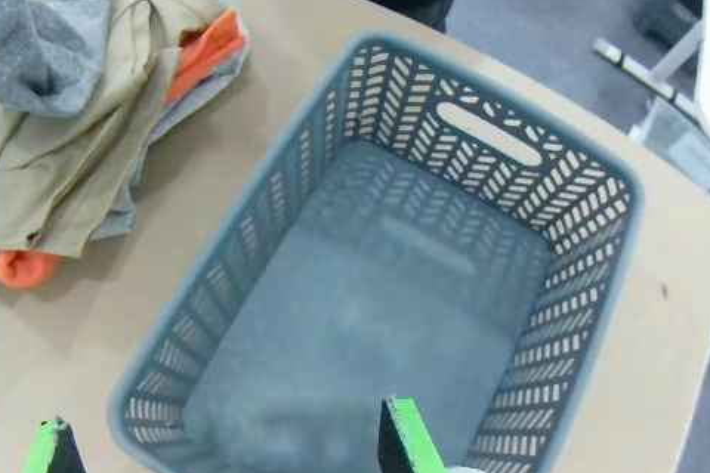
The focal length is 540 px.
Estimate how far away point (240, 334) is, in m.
0.394
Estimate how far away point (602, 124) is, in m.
0.480
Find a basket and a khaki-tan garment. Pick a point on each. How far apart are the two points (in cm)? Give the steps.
Basket: pixel (423, 244), depth ~ 42.5 cm
Khaki-tan garment: pixel (0, 178), depth ~ 32.4 cm
Gap across the image ~ 30.9 cm
Depth gap = 42.5 - 32.4 = 10.1 cm
Straight-line distance = sqrt(gap across the image**2 + depth gap**2) = sqrt(30.9**2 + 10.1**2) = 32.5 cm
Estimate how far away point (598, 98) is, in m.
1.594
